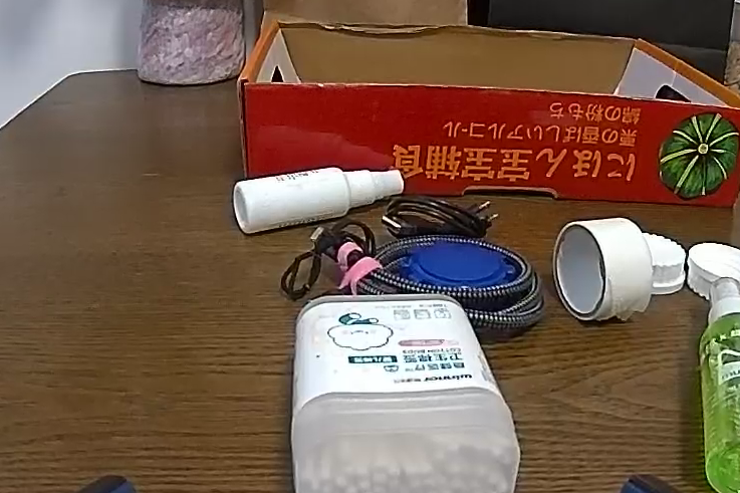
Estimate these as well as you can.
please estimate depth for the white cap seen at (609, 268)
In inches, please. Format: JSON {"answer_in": 12.3}
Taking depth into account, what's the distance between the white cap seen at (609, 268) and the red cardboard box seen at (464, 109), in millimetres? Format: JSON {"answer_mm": 159}
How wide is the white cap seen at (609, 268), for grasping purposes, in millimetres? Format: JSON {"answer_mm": 44}
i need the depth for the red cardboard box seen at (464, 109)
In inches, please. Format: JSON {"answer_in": 16.8}
